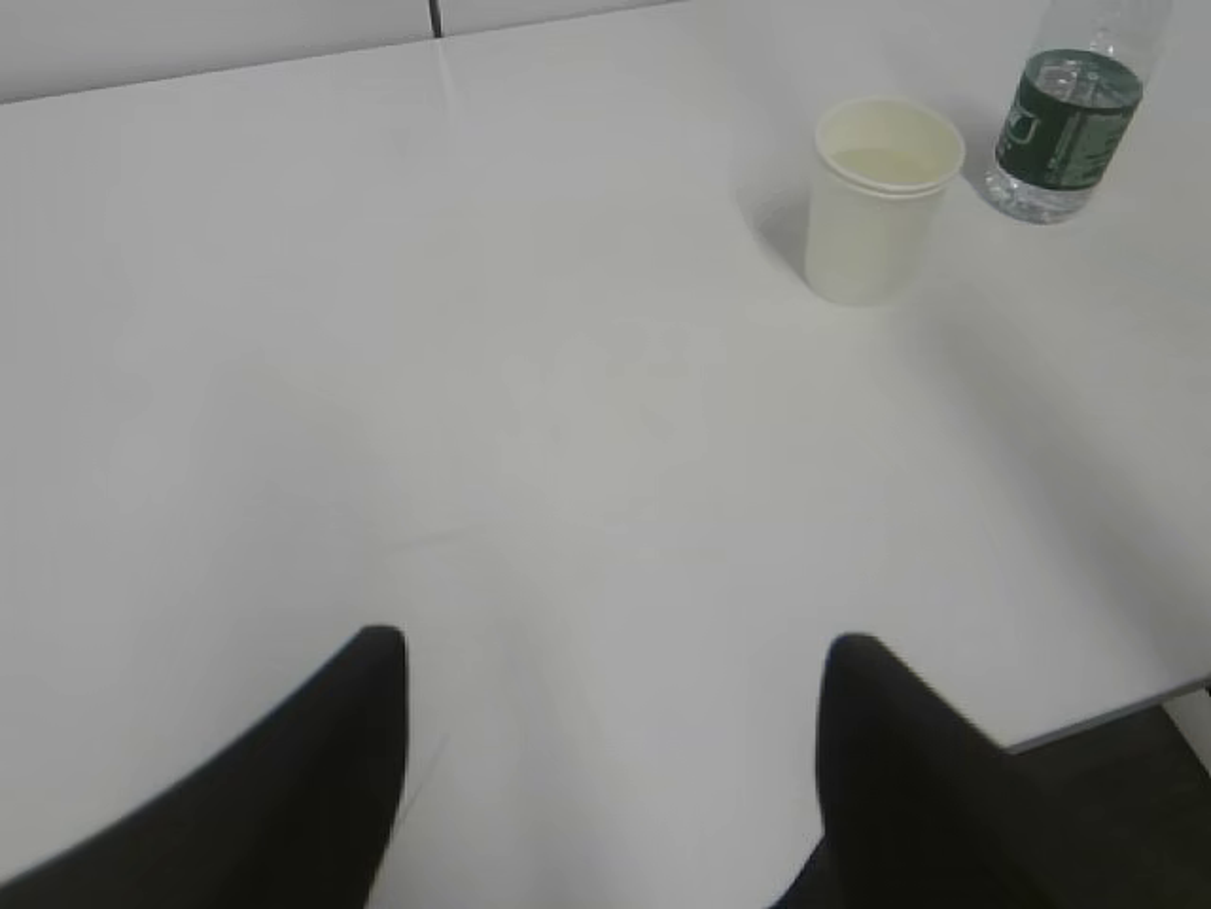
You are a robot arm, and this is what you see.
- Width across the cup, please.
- 61 millimetres.
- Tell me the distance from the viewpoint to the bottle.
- 484 millimetres.
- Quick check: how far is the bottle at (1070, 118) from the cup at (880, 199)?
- 134 millimetres.
